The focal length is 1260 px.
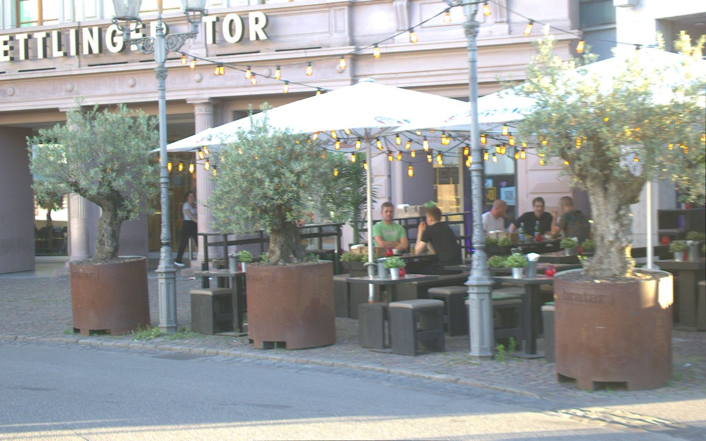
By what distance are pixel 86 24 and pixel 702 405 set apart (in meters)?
17.7

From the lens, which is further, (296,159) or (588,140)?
(296,159)

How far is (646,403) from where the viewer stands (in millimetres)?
9470

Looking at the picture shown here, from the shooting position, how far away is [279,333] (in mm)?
13395

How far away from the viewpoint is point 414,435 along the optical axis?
321 inches

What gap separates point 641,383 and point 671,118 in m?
2.11

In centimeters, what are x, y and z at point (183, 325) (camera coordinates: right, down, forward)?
(-201, 130, 1518)

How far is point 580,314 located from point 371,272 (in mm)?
5956

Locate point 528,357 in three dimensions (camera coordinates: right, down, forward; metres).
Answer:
(1.67, 1.32, 11.82)

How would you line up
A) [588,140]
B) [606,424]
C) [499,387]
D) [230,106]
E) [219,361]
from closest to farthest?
1. [606,424]
2. [588,140]
3. [499,387]
4. [219,361]
5. [230,106]

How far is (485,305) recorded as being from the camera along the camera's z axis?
462 inches

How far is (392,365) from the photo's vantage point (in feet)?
38.8

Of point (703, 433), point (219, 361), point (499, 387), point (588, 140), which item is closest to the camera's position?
point (703, 433)

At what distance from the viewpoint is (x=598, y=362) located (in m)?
10.0

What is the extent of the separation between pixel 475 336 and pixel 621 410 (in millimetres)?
4793

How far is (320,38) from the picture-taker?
73.7 ft

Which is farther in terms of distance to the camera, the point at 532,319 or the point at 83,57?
the point at 83,57

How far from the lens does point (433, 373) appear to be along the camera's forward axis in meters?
11.3

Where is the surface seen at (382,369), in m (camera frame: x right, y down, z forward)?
(0.30, 1.43, 11.81)

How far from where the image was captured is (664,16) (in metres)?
20.2

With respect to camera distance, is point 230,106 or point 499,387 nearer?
point 499,387

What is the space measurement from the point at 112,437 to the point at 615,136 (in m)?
4.38

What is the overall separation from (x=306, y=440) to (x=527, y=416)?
1.85 m
